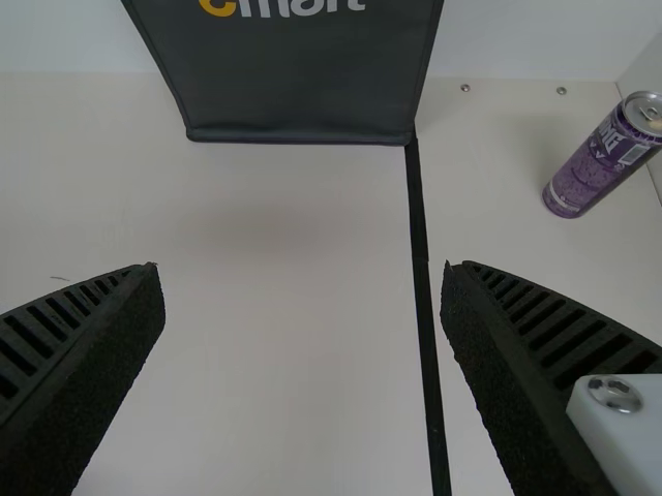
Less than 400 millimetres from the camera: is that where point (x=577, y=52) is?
no

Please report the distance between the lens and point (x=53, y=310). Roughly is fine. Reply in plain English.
Seen from the camera, point (x=53, y=310) lies at a depth of 85 millimetres.

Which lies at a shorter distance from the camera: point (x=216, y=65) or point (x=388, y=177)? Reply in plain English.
Between point (x=216, y=65) and point (x=388, y=177), the one that comes first in depth is point (x=216, y=65).

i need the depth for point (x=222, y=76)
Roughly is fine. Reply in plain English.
The camera sees point (x=222, y=76) at a depth of 453 millimetres.

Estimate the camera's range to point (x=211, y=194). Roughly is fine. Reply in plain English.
In this image, the depth of point (x=211, y=194) is roughly 507 millimetres.

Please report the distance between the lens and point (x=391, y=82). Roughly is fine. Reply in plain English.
Point (x=391, y=82) has a depth from the camera of 456 millimetres.

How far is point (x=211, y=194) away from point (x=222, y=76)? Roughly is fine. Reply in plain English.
distance from point (x=211, y=194) to point (x=222, y=76) is roughly 139 millimetres

